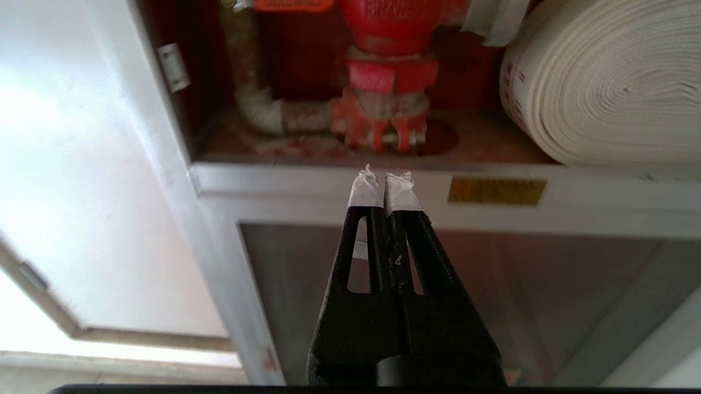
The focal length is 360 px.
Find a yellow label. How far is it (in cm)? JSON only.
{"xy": [496, 190], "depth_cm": 36.1}
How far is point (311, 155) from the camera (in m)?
0.409
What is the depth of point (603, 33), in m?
0.303
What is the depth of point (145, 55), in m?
0.297
